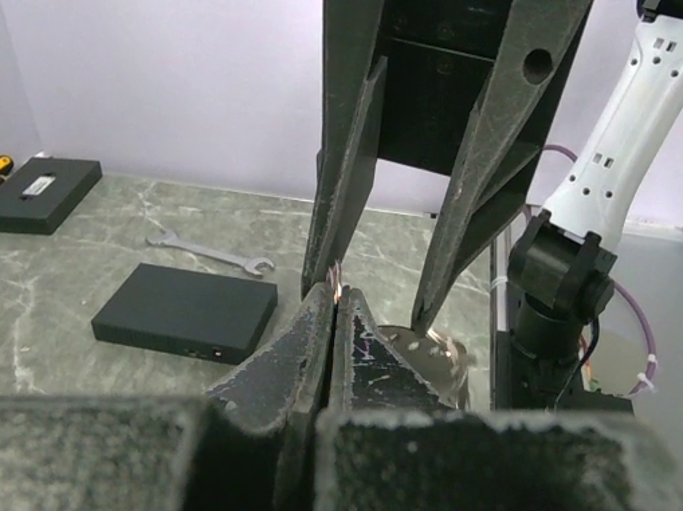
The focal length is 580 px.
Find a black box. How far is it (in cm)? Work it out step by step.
Position in the image: (183, 311)
Opposite edges: (109, 301), (265, 325)
Apparent span = √((265 - 109)² + (325 - 301)²) = 158 px
True span ≈ 16.2 cm
Depth = focal length × true span / apparent span = 580 × 16.2 / 158 = 59.5 cm
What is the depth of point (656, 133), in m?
0.47
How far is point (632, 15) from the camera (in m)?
0.68
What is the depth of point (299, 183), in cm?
87.0
